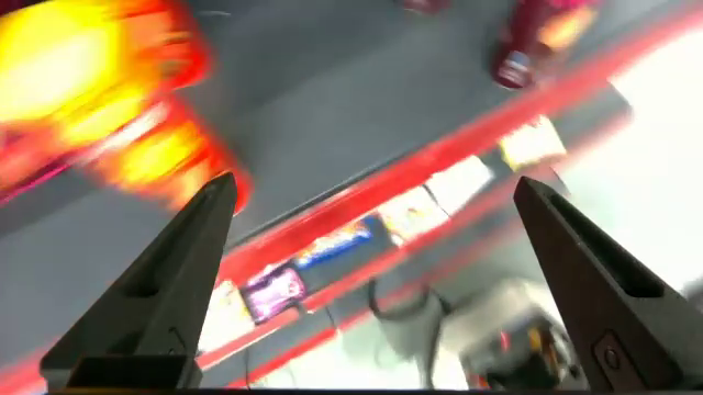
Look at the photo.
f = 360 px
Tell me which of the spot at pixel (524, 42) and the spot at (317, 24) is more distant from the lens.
spot at (317, 24)
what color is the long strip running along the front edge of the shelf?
the strip along the shelf edge is red.
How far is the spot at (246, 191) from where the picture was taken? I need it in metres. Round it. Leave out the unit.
0.38
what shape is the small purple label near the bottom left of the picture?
it's roughly rectangular.
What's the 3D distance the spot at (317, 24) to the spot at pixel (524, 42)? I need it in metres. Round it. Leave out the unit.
0.25
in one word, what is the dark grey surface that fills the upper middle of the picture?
shelf
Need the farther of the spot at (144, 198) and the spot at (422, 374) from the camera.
spot at (422, 374)
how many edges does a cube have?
twelve edges
